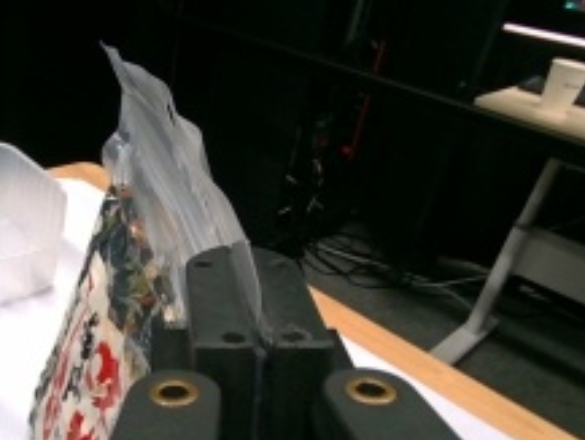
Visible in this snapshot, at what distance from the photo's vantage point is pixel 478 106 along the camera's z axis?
117.8cm

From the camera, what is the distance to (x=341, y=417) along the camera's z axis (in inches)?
2.62

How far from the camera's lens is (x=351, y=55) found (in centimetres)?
211.7

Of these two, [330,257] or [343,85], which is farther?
[330,257]

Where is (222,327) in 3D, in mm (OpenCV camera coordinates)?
(-10, 15, 82)

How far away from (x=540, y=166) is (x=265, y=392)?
7.322ft

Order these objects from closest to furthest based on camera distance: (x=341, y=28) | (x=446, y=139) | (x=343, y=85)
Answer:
(x=343, y=85)
(x=446, y=139)
(x=341, y=28)

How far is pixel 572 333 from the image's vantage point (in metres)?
2.10

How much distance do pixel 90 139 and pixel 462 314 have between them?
133.3 centimetres

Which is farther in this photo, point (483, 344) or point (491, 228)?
point (491, 228)

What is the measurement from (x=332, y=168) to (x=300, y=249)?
1.051 feet

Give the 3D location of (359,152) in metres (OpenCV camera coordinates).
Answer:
(0.242, -0.252, 2.313)

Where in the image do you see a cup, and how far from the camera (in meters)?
(567, 79), 1.304 meters

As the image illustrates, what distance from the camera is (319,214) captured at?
2.23 m

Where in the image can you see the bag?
(138, 225)

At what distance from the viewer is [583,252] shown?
1730 mm

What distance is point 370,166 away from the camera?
2.32m

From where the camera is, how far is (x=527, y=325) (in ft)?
6.81
